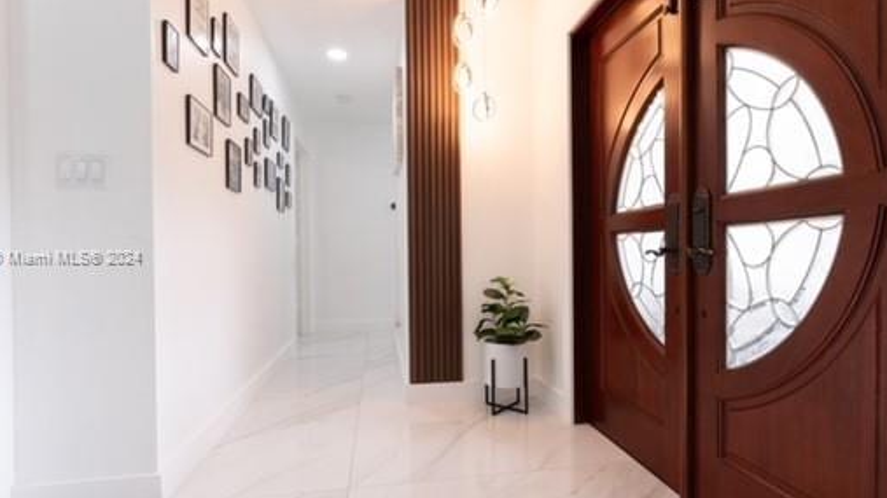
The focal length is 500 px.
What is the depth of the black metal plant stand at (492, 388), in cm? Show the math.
Endpoints: (495, 358), (495, 415)
Physical size ≈ 31.3 cm
Size in pixels = 415 - 358 = 57 px
Distance = focal length * physical size / size in pixels = 500 * 31.3 / 57 = 274.6 cm
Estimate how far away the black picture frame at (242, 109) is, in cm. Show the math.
Endpoints: (243, 92), (243, 122)
Physical size ≈ 18.2 cm
Size in pixels = 122 - 92 = 30 px
Distance = focal length * physical size / size in pixels = 500 * 18.2 / 30 = 303.3 cm
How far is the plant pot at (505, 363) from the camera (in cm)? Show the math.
Endpoints: (505, 344), (505, 389)
Physical size ≈ 24.9 cm
Size in pixels = 389 - 344 = 45 px
Distance = focal length * physical size / size in pixels = 500 * 24.9 / 45 = 276.7 cm
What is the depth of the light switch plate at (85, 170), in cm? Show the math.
Endpoints: (55, 170), (108, 170)
Physical size ≈ 18.1 cm
Size in pixels = 108 - 55 = 53 px
Distance = focal length * physical size / size in pixels = 500 * 18.1 / 53 = 170.8 cm
